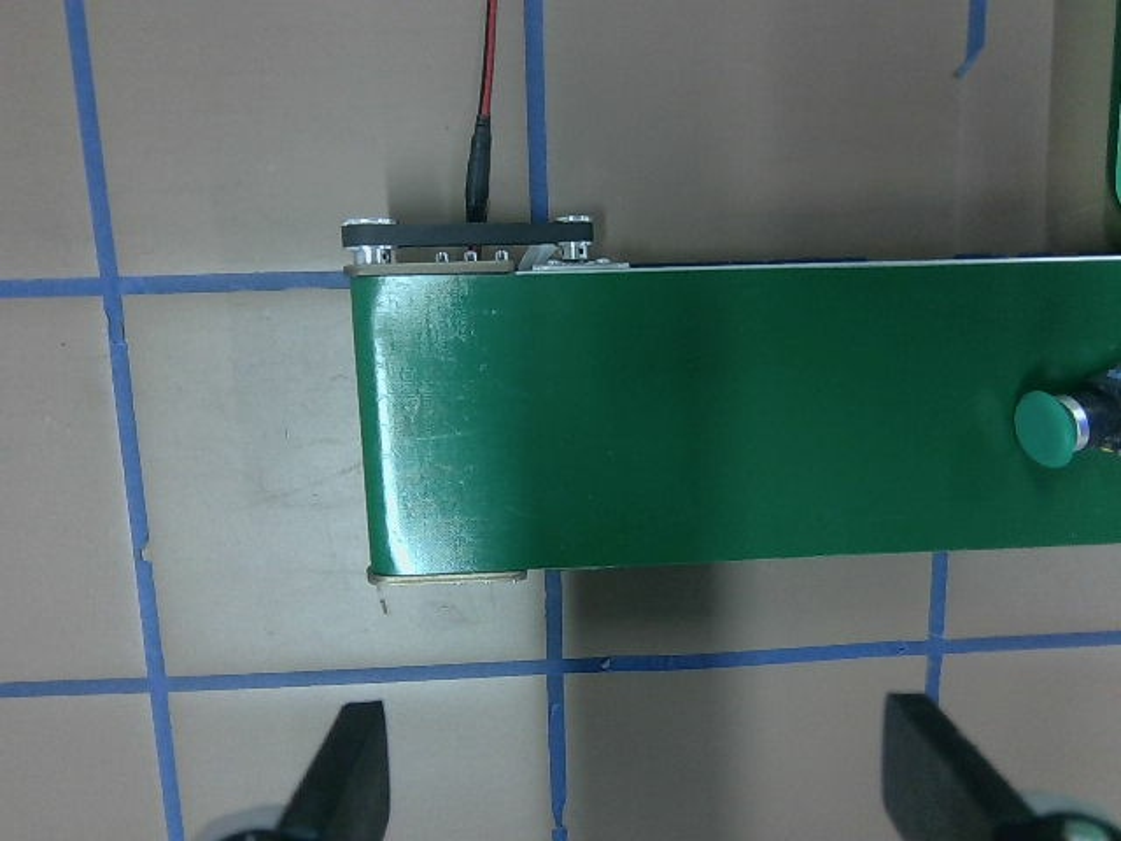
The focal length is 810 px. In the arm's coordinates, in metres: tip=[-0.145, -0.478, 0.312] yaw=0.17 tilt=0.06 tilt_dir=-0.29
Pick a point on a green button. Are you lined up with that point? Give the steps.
Green button: pixel (1044, 421)
Spot straight below the gripper: (565, 470)
Error right in the image ≈ 0.238 m
Error up in the image ≈ 0.020 m
Image right, in the arm's axes = (cos(yaw), sin(yaw)) = (cos(0.17), sin(0.17)) = (0.986, 0.169)
Image up, in the arm's axes = (-sin(yaw), cos(yaw)) = (-0.169, 0.986)
Move = error right × image right + error up × image up = 0.238 × (0.986, 0.169) + 0.020 × (-0.169, 0.986) = (0.231, 0.060) m
Target = tip + move = (-0.145, -0.478) + (0.231, 0.060) = (0.086, -0.418) m
Distance to move = √(0.231² + 0.060²) = 0.239 m
Lined up (within 0.02 m)? 0.239 ≥ 0.02, so no
